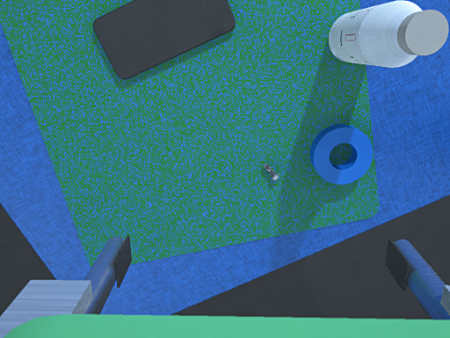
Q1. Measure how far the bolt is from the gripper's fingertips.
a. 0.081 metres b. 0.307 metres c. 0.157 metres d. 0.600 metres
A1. b. 0.307 metres

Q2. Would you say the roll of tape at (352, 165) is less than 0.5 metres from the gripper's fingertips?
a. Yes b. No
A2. a. Yes

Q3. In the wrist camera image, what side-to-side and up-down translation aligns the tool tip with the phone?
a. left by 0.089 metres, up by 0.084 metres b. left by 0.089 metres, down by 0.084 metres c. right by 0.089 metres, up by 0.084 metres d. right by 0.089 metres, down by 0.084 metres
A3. a. left by 0.089 metres, up by 0.084 metres

